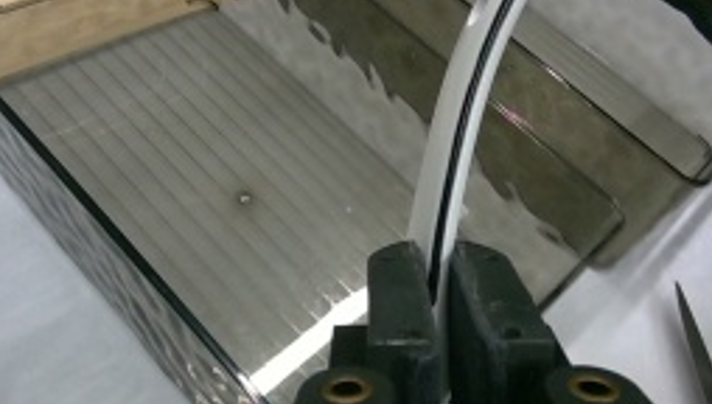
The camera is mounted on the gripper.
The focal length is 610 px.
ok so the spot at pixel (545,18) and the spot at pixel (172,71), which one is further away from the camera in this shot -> spot at pixel (545,18)
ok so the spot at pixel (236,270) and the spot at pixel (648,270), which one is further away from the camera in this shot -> spot at pixel (648,270)
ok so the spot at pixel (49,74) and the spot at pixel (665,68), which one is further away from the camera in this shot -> spot at pixel (665,68)
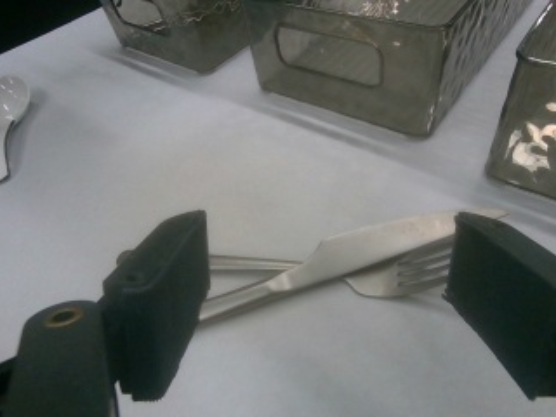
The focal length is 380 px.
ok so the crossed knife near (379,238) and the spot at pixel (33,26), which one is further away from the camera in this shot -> spot at pixel (33,26)
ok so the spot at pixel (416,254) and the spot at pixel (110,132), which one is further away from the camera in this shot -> spot at pixel (110,132)
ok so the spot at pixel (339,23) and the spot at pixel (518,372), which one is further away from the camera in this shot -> spot at pixel (339,23)
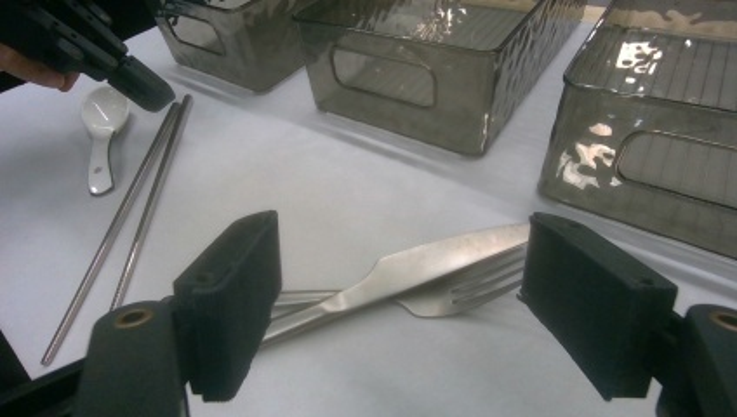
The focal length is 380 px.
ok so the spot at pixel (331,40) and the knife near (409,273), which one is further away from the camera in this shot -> spot at pixel (331,40)
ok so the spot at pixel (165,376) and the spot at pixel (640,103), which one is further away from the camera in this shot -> spot at pixel (640,103)
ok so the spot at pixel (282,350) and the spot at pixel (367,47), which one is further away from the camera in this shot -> spot at pixel (367,47)
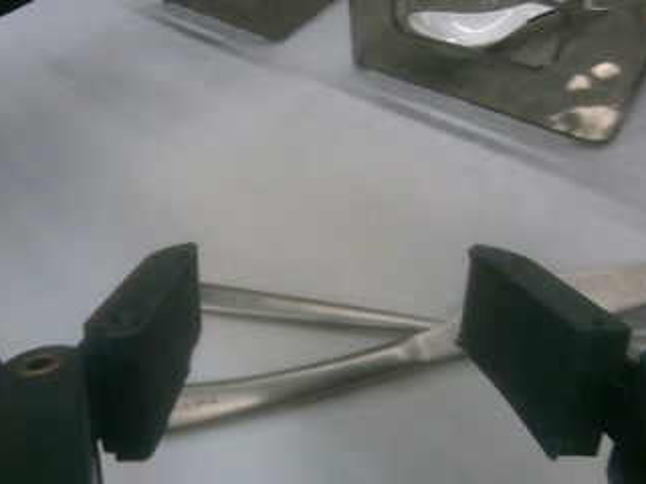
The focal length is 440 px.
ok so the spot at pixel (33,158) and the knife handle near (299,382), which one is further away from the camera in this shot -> spot at pixel (33,158)
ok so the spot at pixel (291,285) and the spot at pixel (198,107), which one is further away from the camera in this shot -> spot at pixel (198,107)
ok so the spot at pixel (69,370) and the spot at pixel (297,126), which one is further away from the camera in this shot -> spot at pixel (297,126)
